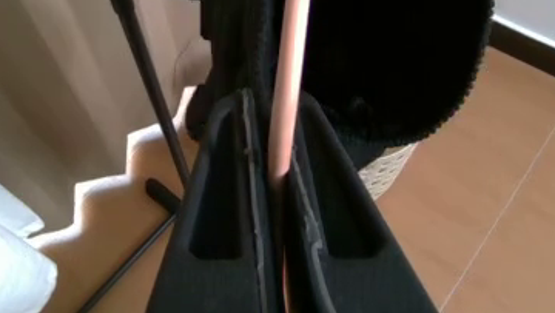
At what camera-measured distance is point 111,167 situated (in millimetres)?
1225

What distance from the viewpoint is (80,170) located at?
3.846ft

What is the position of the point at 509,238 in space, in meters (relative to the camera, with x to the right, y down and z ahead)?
(0.532, 0.187, 1.234)

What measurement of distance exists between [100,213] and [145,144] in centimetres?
21.8

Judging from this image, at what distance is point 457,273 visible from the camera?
1183mm

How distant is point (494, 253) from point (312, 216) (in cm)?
123.6

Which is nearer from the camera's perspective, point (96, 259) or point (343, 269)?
point (343, 269)

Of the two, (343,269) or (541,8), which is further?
(541,8)

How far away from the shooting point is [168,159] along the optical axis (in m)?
1.320

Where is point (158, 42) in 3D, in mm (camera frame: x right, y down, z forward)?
(-274, -260, 1102)

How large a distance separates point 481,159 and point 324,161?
132.8 cm

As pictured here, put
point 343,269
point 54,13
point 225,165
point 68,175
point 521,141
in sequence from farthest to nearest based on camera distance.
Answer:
point 521,141 > point 68,175 > point 54,13 > point 225,165 > point 343,269

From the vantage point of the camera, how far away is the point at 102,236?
122.0 centimetres

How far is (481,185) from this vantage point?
4.265 feet

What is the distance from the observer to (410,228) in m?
1.233

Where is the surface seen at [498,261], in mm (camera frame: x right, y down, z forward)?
(494, 234, 1204)

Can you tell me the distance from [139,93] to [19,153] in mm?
333

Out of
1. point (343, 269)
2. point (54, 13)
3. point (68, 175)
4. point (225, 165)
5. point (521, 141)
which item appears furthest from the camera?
point (521, 141)

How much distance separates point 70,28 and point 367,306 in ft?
3.088

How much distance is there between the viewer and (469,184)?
1.301 metres

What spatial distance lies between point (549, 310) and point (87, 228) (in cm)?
106.9

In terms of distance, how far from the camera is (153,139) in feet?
4.404
